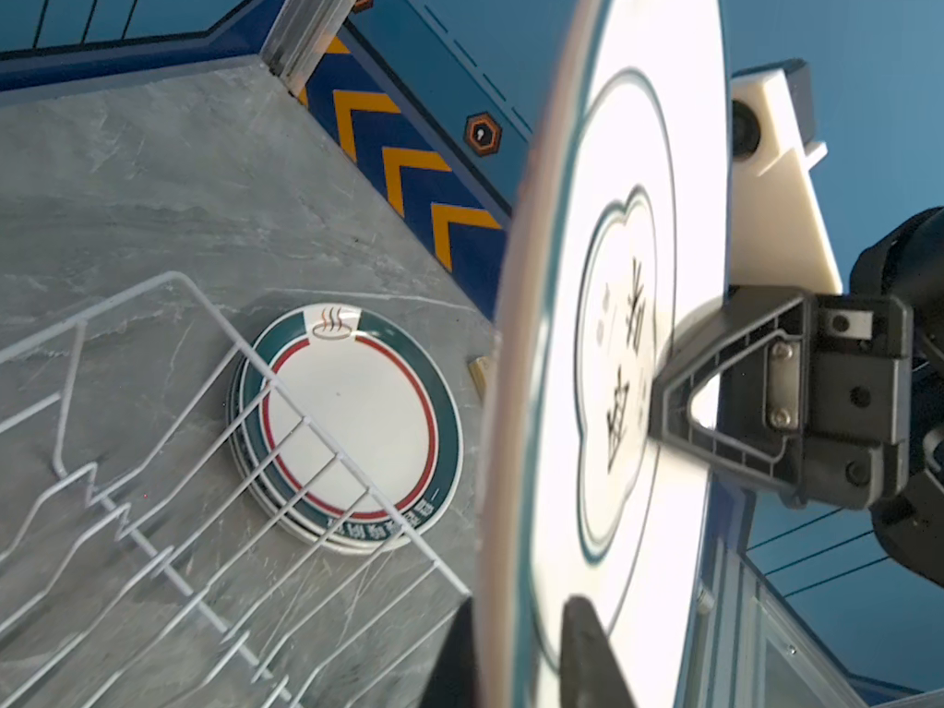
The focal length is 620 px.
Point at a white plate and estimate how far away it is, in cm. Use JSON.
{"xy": [354, 372], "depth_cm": 49.3}
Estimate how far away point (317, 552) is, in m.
0.415
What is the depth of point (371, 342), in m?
0.513
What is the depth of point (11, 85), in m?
0.469
